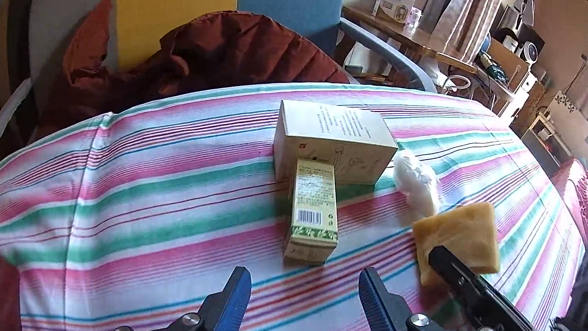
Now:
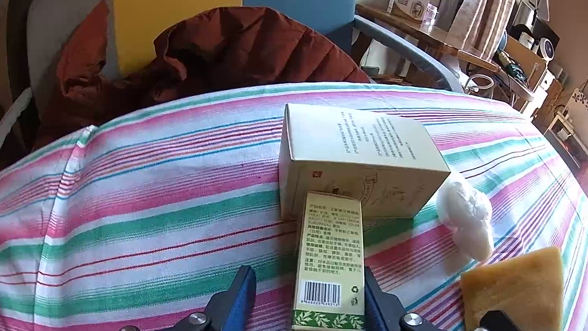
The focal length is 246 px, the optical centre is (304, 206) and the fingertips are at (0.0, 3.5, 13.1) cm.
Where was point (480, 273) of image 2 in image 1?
[426, 221]
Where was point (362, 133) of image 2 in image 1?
[334, 120]
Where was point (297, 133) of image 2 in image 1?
[289, 118]
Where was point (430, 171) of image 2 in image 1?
[382, 146]
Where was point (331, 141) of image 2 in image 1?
[312, 124]
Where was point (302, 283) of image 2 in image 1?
[296, 210]
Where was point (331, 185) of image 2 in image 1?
[312, 153]
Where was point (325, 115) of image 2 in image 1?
[308, 108]
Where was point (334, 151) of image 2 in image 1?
[314, 131]
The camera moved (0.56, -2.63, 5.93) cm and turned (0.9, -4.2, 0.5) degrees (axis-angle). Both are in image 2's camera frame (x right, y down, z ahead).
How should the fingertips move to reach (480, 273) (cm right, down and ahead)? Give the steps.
Same point in image 1: (426, 221)
Lens distortion: too large to triangulate
Depth ≈ 12.1 cm
Right of the camera ≈ 11.0 cm
Down from the camera ≈ 4.2 cm
Offset = (right, down, depth) - fingertips = (11.0, 4.2, 12.1) - (0.0, 3.5, 13.1) = (11.0, 0.7, -1.0) cm
Between the fingers? no
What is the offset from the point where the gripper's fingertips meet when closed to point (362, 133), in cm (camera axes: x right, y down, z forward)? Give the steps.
Same point in image 1: (334, 120)
Lens distortion: too large to triangulate
Depth ≈ 12.9 cm
Right of the camera ≈ 3.2 cm
Down from the camera ≈ -4.0 cm
Offset = (right, down, depth) - fingertips = (3.2, -4.0, 12.9) - (0.0, 3.5, 13.1) = (3.2, -7.5, -0.2) cm
Between the fingers? no
